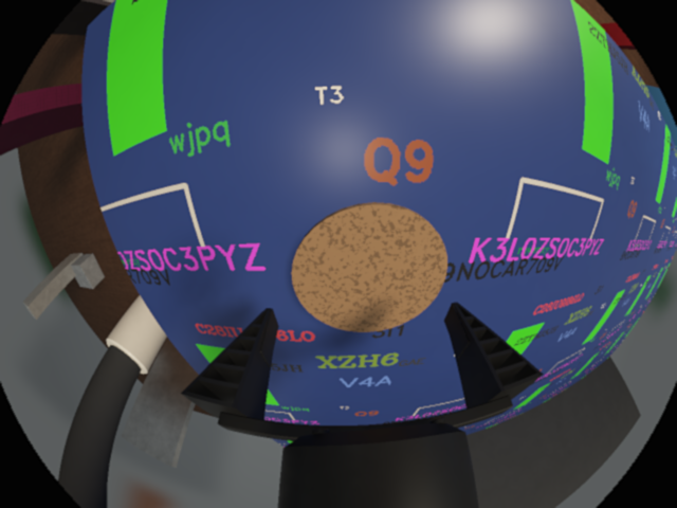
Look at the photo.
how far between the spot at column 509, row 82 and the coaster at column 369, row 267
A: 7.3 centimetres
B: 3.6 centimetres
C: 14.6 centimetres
C

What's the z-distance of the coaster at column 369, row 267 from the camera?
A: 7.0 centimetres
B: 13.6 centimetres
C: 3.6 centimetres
B

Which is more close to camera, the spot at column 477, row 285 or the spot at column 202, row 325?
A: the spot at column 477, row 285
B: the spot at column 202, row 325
A

